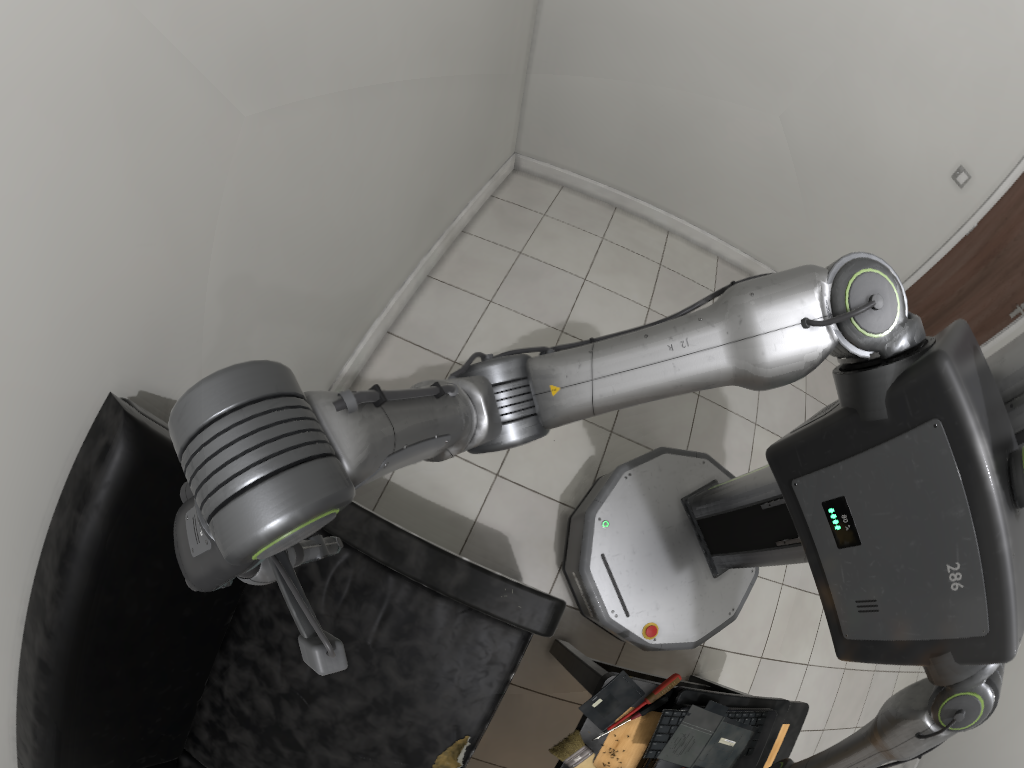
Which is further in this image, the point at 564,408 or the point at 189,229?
the point at 189,229

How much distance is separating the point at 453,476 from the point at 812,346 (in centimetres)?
107.6

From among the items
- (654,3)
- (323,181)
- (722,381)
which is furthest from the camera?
(654,3)

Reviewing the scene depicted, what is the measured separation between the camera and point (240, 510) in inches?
4.64

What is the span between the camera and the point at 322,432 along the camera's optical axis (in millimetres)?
169

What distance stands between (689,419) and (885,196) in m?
1.417

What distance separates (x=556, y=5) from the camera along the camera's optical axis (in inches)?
42.16

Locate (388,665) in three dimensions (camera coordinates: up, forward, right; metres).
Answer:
(-0.582, 0.646, -0.255)

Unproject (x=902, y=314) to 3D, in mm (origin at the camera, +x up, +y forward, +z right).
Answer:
(68, 248, 383)

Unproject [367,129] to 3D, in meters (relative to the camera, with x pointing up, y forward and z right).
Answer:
(0.608, 0.765, -0.345)

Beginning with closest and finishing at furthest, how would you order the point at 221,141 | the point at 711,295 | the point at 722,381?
1. the point at 722,381
2. the point at 711,295
3. the point at 221,141

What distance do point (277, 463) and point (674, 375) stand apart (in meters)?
0.348

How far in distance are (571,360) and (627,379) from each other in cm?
6.1

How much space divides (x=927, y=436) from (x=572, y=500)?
1.073 meters

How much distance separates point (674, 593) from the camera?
0.880 m

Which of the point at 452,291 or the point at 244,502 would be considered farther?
the point at 452,291

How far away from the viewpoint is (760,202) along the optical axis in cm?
145.9

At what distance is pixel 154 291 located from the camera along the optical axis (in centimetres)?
44.0

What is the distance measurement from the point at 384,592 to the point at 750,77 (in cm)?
204.5

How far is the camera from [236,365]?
0.449 feet

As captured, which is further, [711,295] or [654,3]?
[654,3]

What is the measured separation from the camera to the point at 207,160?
0.425 metres

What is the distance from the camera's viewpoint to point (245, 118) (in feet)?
1.468
